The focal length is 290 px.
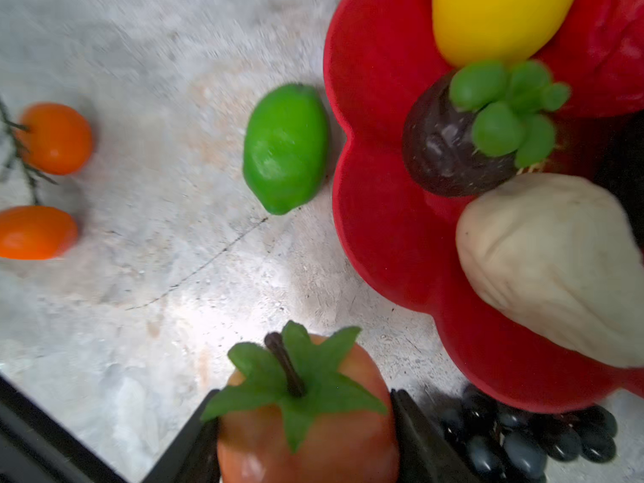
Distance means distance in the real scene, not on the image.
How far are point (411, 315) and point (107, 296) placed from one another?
0.687ft

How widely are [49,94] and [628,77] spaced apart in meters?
0.336

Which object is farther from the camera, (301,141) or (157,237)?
(157,237)

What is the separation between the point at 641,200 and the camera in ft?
0.461

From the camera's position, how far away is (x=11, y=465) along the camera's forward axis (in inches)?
7.71

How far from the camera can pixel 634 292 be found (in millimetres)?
110

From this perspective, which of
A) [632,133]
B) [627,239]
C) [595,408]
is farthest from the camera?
[595,408]

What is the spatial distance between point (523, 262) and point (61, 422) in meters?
0.303

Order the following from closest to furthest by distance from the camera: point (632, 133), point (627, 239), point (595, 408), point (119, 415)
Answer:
point (627, 239) < point (632, 133) < point (595, 408) < point (119, 415)

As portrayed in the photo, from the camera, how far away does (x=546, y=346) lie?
149 mm

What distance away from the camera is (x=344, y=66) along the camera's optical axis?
14.1 centimetres

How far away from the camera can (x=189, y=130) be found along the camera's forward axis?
19.0 centimetres

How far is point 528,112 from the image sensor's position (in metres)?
0.122

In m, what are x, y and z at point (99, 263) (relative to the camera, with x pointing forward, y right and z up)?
(0.194, -0.158, -0.015)

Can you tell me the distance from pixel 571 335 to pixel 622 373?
1.70 inches

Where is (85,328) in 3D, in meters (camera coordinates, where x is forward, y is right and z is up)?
(0.195, -0.169, -0.058)

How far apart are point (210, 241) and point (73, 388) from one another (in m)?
0.143

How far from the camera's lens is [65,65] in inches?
7.59

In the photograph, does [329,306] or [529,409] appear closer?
[529,409]

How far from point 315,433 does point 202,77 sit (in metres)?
0.206

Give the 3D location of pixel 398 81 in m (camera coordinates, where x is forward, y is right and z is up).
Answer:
(0.165, 0.043, 0.084)

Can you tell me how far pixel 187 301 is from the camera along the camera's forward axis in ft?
0.630
